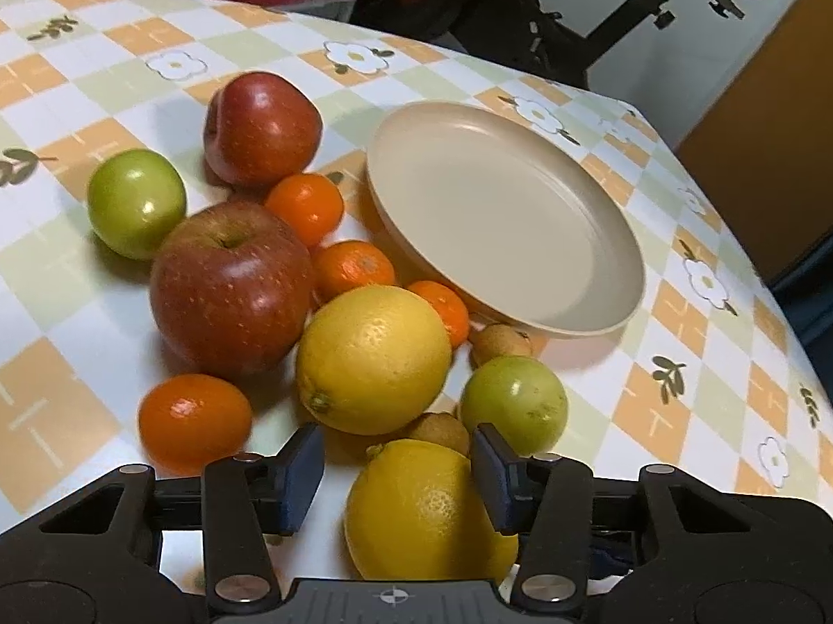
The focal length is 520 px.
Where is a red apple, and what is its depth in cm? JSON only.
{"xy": [233, 271], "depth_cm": 16.8}
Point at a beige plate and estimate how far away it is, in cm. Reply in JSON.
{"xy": [488, 205], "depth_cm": 32.9}
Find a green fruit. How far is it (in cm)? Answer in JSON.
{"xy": [515, 393], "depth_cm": 20.2}
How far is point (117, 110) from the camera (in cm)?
26.8
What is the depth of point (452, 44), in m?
1.420
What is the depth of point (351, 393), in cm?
17.4
